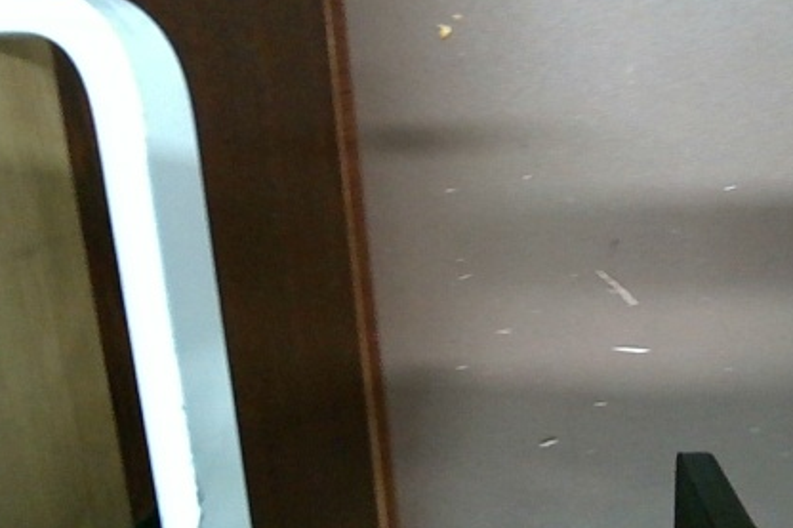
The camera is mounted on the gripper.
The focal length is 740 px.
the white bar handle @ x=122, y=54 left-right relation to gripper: left
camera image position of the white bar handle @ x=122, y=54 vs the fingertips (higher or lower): higher
